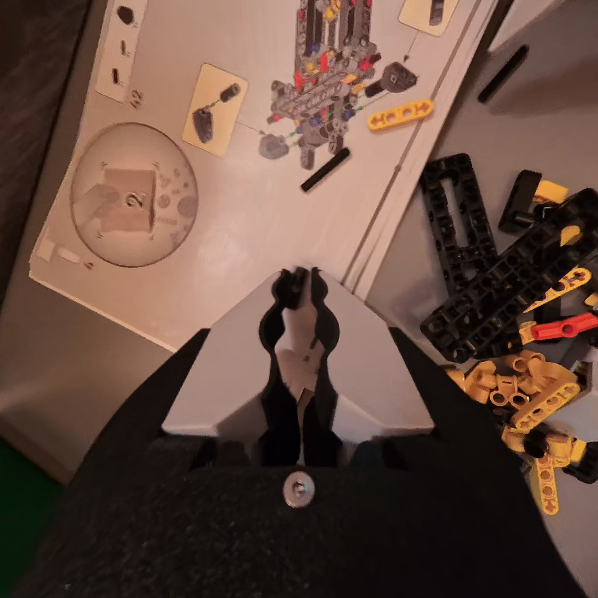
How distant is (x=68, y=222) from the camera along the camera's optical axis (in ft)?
0.57

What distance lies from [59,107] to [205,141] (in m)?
0.10

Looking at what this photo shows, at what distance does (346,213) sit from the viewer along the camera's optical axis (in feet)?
0.48

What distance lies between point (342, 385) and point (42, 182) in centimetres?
22.7

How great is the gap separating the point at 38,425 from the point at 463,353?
0.26m

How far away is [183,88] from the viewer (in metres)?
0.16

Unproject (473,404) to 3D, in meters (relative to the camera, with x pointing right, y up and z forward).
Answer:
(0.046, -0.028, 0.069)

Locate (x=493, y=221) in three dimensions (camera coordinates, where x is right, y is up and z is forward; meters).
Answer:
(0.105, 0.041, 0.141)

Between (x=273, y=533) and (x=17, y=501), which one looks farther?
(x=17, y=501)

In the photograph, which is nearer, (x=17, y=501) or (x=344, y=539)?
(x=344, y=539)

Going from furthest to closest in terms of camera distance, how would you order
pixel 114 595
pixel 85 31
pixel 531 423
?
pixel 85 31 > pixel 531 423 > pixel 114 595

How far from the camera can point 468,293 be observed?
0.12 meters

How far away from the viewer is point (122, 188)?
0.17 m

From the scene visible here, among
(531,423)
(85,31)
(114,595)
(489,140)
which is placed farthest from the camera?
(85,31)

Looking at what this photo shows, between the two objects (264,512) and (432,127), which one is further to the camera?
(432,127)

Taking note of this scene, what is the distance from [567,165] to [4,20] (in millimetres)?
295

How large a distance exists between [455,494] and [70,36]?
28.2 cm

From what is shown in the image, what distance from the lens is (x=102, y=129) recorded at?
169 millimetres

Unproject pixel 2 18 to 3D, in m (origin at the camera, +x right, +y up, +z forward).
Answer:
(-0.147, 0.140, 0.139)

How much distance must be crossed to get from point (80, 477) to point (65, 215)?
181mm

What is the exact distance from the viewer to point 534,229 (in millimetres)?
123

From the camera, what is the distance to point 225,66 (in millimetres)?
150

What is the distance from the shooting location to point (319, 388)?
87 millimetres
